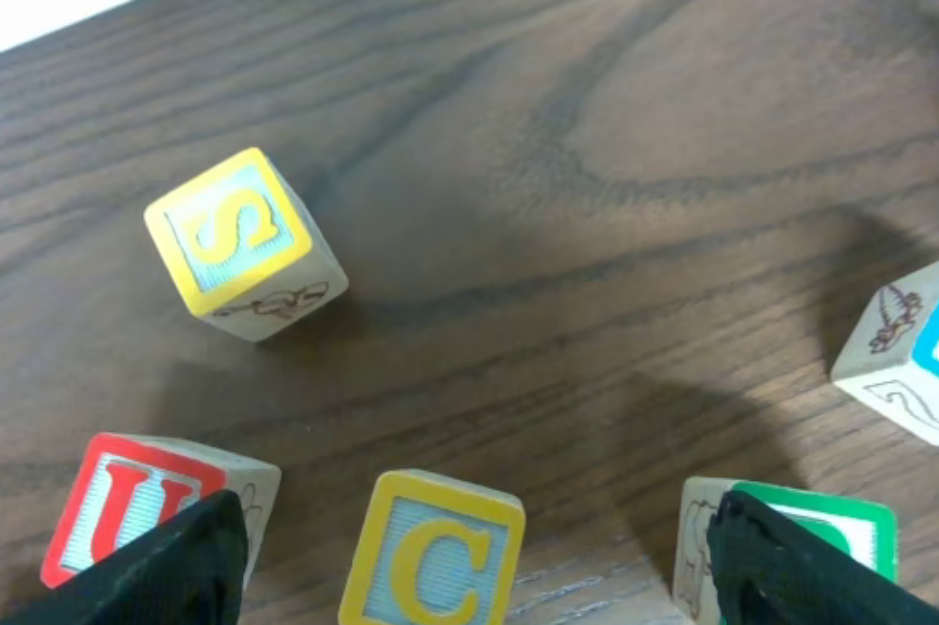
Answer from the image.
- For alignment with the red-faced cube at x=148, y=475, would you move the gripper left or right?
- left
- How far sideways, vertically and forward or back is the yellow-faced cube at x=434, y=565 from the tool tip? Give it in cm.
- 0.6 cm left, 1.7 cm down and 0.7 cm forward
- How far must the jaws travel forward to reach the level of the red-faced cube at x=148, y=475? Give it in cm.
- 2.0 cm
